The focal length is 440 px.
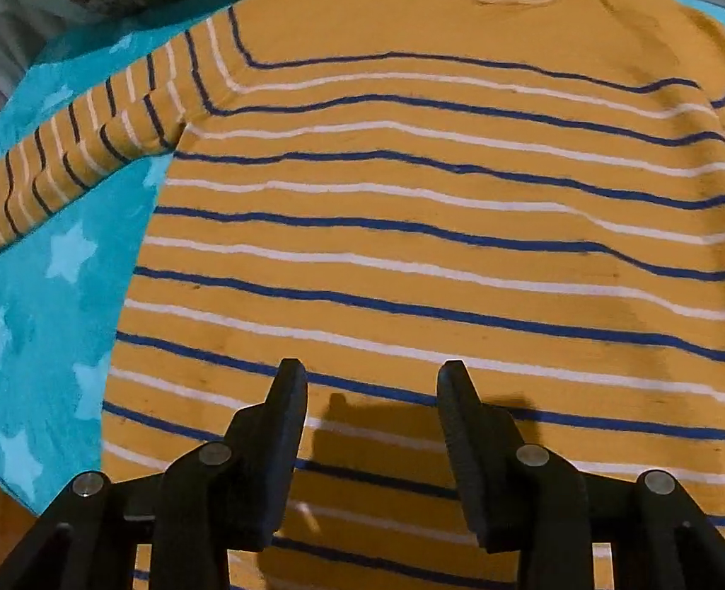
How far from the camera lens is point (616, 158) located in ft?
0.671

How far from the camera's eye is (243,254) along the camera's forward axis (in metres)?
0.228

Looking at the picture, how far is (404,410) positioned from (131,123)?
0.867 feet

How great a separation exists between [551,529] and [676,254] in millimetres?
193

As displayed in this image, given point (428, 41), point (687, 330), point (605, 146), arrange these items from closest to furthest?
point (687, 330)
point (605, 146)
point (428, 41)

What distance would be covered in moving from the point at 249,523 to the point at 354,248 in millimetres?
162

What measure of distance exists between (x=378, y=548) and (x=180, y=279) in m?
0.173

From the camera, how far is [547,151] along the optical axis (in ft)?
0.702

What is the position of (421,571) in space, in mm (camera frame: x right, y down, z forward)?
(25, 119, 158)

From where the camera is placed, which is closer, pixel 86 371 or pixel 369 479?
pixel 369 479

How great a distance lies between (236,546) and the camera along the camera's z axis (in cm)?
6.6

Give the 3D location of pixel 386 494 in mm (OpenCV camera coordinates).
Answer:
(10, 88, 177)

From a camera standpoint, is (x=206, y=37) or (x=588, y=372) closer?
(x=588, y=372)

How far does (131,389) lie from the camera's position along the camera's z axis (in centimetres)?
21.2

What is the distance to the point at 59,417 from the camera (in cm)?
23.0

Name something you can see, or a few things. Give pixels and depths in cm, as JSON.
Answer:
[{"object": "mustard-yellow sweater", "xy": [448, 209], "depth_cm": 21.2}, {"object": "teal star-print blanket", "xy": [23, 308], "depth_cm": 26.5}]

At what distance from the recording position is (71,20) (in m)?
0.365

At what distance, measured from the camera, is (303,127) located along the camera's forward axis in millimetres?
245
